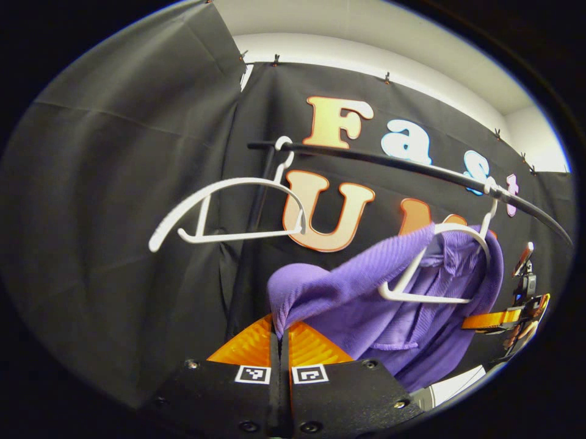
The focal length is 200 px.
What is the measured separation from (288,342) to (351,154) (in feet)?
0.875

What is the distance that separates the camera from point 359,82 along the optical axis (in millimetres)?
691

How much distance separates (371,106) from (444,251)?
2.763 feet

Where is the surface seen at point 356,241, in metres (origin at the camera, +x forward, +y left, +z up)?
(0.706, -0.239, -0.094)

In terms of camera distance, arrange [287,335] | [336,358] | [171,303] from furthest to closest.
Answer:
[171,303] → [287,335] → [336,358]

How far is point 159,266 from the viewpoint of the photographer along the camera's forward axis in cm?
47.5

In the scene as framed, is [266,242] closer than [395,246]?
No

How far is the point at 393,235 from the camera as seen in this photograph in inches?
26.65

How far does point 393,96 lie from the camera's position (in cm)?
66.5

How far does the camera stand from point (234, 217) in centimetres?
83.6

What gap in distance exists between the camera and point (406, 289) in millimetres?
149

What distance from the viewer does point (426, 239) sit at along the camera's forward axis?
0.410 ft

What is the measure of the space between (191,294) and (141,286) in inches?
11.77

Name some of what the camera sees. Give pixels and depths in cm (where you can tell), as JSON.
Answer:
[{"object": "white plastic hanger", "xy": [444, 268]}, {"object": "black clothes rail", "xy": [410, 167], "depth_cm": 22.1}, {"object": "upright black post", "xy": [252, 244]}, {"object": "purple ribbed knit garment", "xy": [380, 286]}]

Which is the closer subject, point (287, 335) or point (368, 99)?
point (287, 335)

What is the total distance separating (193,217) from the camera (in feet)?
2.151

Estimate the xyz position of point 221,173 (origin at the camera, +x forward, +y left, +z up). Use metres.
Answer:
(0.810, 0.316, 0.236)

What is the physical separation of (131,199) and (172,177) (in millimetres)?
173
